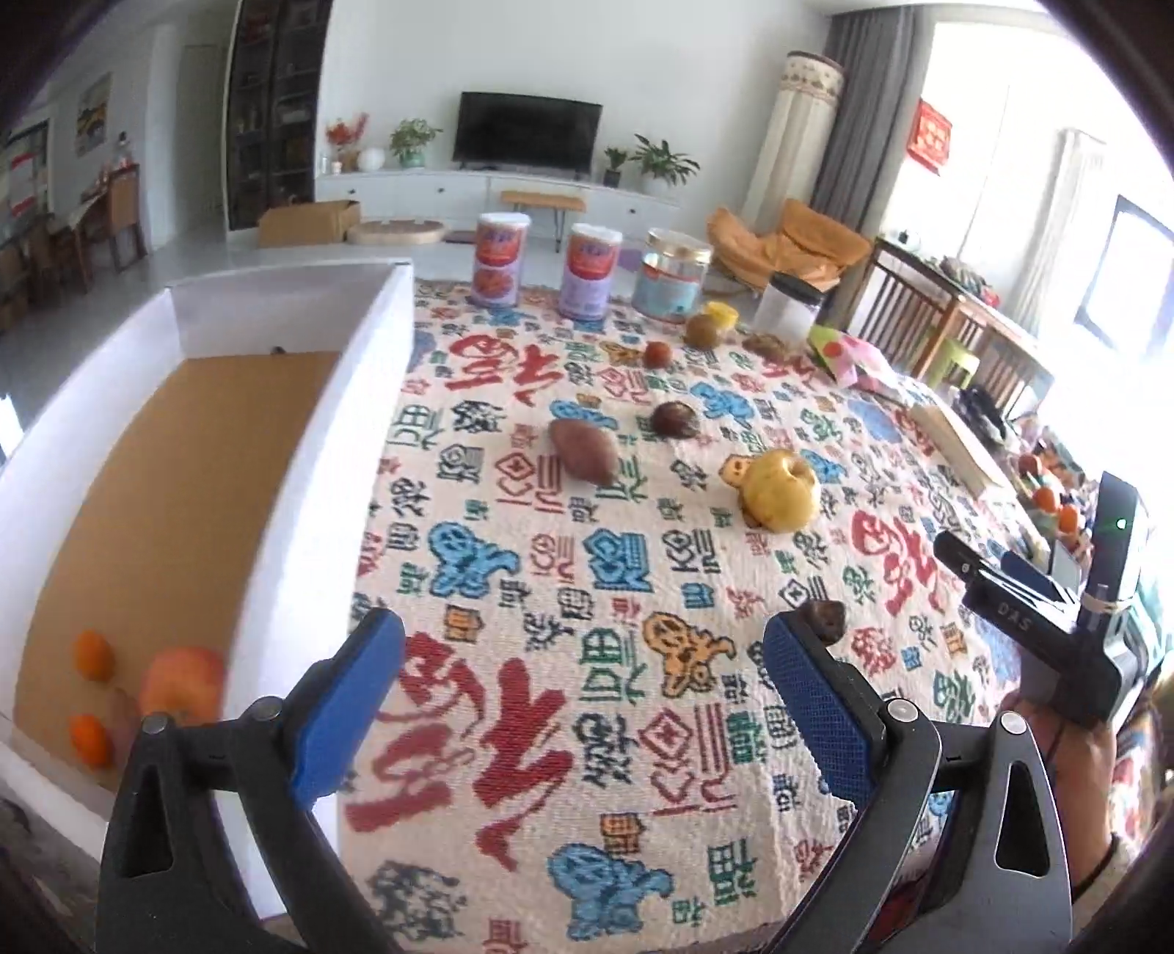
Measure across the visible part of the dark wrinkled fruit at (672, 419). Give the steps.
Physical size ≈ 4.4 cm
Opposite edges: (651, 419), (698, 419)
Size in the image = 698 - 651 = 47 px
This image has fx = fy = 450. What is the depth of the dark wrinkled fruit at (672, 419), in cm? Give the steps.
Distance = focal length * physical size / size in the image = 450 * 4.4 / 47 = 42.1 cm
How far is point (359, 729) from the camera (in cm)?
8.0
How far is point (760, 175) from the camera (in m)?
2.166
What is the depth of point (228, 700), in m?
0.104
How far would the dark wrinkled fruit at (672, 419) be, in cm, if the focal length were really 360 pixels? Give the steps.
Distance = focal length * physical size / size in the image = 360 * 4.4 / 47 = 33.7 cm
